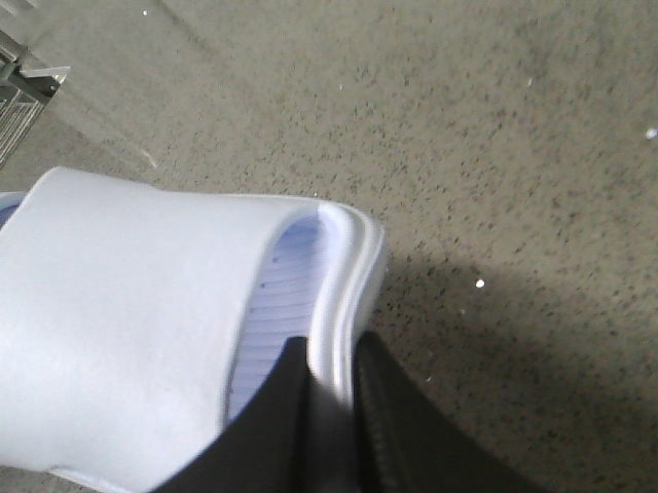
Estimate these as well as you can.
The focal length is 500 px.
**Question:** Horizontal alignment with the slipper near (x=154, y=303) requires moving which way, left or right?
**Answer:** Left.

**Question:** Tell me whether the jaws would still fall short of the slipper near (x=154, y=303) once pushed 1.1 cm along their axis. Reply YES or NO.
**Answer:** YES.

